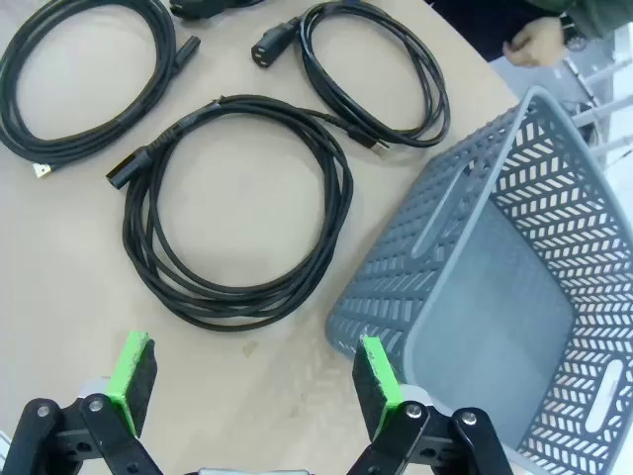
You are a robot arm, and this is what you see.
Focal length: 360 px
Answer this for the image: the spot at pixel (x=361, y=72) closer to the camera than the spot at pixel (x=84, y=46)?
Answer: nope
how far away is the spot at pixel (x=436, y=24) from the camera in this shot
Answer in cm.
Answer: Estimated at 35.0 centimetres.
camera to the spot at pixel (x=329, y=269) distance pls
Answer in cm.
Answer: The spot at pixel (x=329, y=269) sits about 27.1 centimetres away.
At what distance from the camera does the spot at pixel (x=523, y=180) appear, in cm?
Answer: Maybe 28.0 centimetres.
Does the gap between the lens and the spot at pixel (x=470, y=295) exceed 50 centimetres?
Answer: nope
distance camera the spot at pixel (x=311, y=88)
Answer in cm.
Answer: Roughly 28.6 centimetres.
